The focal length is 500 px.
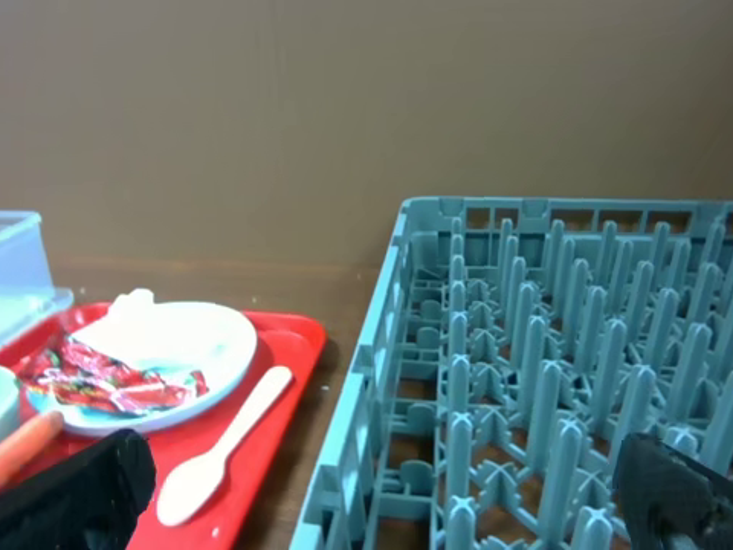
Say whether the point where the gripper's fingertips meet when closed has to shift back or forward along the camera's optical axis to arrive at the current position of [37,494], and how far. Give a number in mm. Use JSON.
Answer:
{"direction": "back", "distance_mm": 28}

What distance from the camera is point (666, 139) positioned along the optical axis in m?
0.518

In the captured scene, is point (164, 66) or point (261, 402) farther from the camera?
point (164, 66)

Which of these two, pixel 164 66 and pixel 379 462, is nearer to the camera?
pixel 379 462

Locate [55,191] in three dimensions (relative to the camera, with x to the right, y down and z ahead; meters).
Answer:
(-0.423, -0.114, 0.682)

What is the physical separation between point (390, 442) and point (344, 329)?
6.64 inches

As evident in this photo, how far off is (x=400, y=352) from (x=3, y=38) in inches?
24.12

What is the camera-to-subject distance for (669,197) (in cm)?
54.3

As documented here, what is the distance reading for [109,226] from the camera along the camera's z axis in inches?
27.18

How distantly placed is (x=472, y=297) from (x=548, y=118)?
21.2 cm

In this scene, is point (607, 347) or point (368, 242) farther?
point (368, 242)

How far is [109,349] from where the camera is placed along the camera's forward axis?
0.404m

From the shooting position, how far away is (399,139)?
566 mm

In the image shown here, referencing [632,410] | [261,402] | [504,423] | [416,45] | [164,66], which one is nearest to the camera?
[632,410]

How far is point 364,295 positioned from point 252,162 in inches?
8.47

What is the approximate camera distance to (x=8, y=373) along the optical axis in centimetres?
36.9

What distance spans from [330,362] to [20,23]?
0.552m

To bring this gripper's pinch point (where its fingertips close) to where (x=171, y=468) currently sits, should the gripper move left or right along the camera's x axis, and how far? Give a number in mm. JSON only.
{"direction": "left", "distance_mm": 136}

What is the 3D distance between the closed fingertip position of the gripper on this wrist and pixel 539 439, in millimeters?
243

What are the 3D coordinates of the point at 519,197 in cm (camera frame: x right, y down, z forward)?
(17.5, -8.8, 55.8)

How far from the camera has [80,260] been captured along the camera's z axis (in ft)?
2.306

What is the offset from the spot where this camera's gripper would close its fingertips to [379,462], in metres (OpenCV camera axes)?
(0.006, 0.084, 0.219)

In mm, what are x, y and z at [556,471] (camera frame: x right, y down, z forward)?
(96, 99, 246)

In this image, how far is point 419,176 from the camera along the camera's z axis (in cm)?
57.9

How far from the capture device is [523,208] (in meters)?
0.558

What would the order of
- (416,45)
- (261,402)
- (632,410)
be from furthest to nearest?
(416,45), (261,402), (632,410)

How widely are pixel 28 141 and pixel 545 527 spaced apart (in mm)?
738
